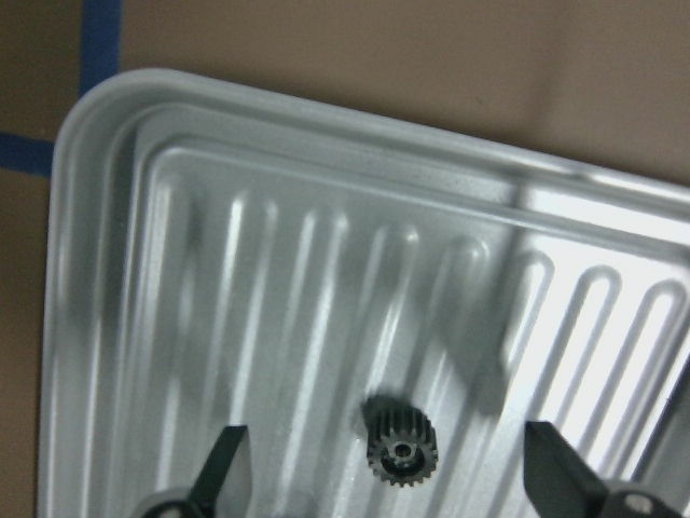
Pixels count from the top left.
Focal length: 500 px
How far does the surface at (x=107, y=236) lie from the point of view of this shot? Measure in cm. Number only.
14.0
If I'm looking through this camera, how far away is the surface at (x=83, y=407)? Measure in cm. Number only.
15.7
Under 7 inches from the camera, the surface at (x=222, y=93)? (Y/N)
Y.
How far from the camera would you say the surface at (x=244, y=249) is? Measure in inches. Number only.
5.7
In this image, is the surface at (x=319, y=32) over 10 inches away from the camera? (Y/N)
N.
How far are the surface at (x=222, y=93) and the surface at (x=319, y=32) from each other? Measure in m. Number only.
0.030
